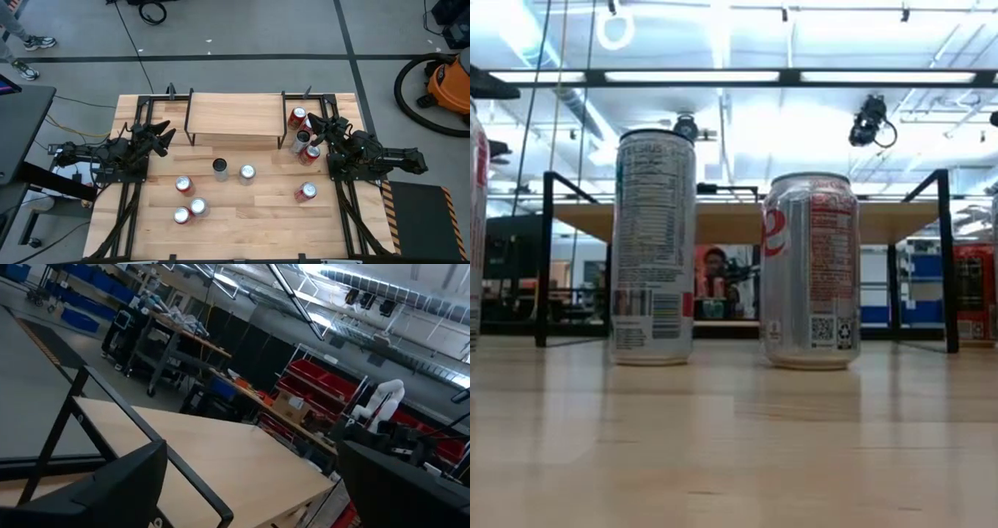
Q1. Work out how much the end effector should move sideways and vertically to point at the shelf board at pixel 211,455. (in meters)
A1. 0.033 left, 0.105 down

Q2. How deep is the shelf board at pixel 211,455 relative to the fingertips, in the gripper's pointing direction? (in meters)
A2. 0.181

